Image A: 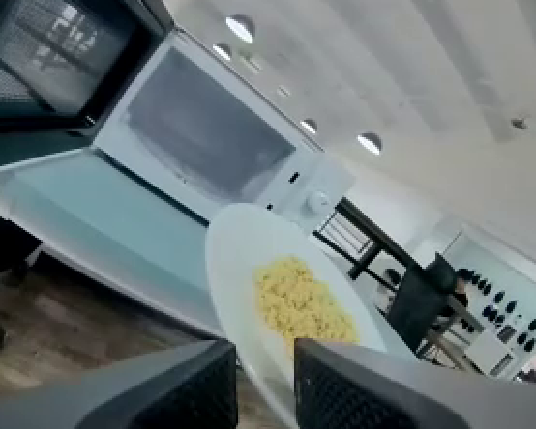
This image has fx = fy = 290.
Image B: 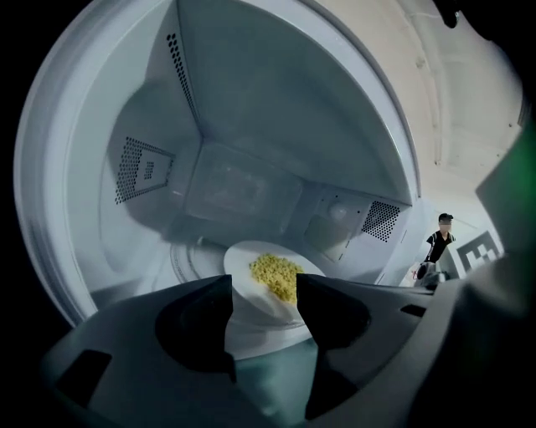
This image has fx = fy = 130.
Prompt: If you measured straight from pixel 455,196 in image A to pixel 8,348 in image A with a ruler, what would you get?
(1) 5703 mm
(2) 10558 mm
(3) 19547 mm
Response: (1) 5703 mm

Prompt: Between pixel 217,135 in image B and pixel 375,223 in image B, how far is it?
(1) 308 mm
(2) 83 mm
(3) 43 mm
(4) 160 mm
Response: (1) 308 mm

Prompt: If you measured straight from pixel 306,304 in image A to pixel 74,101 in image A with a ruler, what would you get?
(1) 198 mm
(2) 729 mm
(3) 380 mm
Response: (3) 380 mm

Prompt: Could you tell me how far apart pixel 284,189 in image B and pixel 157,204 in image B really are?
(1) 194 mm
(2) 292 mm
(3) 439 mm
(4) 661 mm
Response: (2) 292 mm

